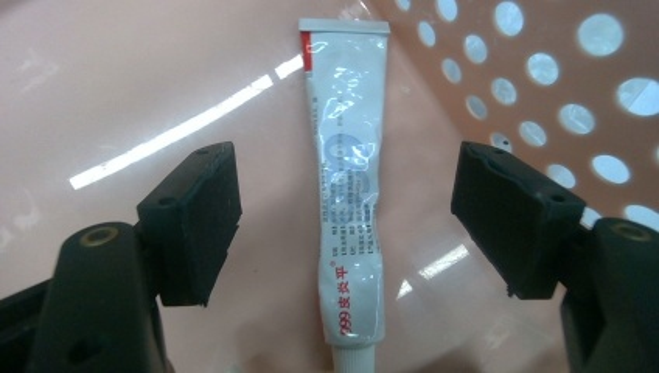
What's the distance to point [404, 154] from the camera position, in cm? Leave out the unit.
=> 13.4
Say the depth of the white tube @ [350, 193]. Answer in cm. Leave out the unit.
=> 12.5
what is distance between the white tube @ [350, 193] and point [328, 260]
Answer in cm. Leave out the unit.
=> 2.5
